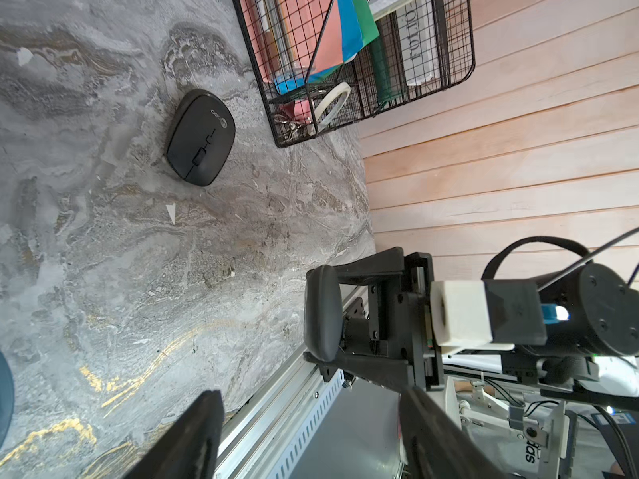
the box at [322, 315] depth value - 153 mm
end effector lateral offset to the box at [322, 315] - 7 mm to the right
